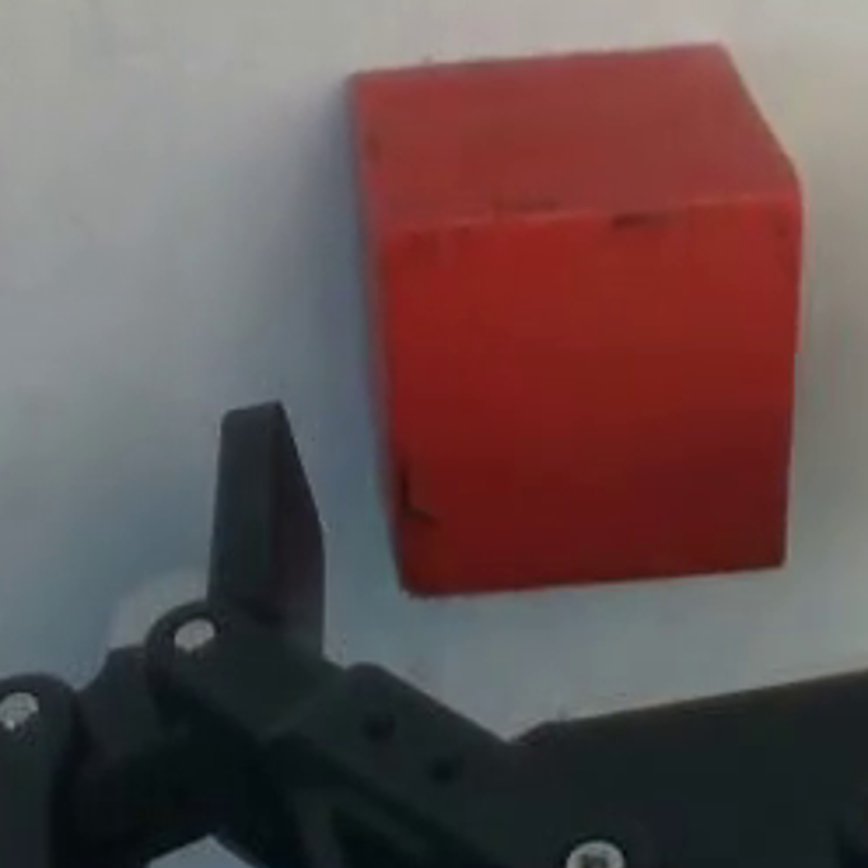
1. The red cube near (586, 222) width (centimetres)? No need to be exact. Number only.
5
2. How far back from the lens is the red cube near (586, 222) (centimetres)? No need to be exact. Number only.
23
